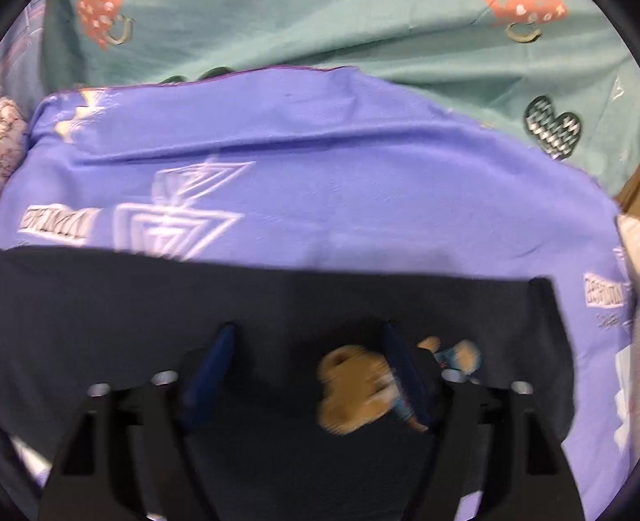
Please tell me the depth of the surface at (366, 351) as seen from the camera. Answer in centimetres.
approximately 11.8 cm
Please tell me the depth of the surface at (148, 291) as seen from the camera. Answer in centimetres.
approximately 11.8 cm
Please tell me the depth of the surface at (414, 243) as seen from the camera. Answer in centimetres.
approximately 15.4 cm
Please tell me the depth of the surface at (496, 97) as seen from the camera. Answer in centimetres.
approximately 24.0 cm
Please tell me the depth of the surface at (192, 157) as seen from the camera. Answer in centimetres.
approximately 18.6 cm
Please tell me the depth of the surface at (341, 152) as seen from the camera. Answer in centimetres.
approximately 18.7 cm
